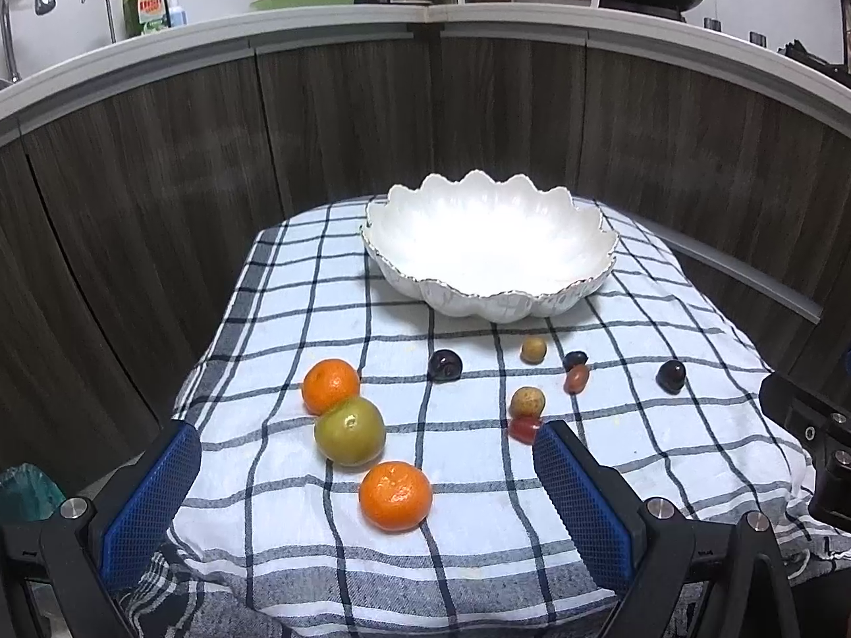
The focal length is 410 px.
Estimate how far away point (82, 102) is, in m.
0.414
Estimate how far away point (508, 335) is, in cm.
36.8
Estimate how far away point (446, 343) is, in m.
0.369
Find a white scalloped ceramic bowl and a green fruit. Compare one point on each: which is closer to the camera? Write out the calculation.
White scalloped ceramic bowl: pixel (501, 253), depth ≈ 47.3 cm
Green fruit: pixel (351, 431), depth ≈ 25.1 cm
Depths: 25.1 < 47.3
Closer to the camera: green fruit
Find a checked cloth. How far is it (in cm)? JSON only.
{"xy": [271, 592], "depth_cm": 19.4}
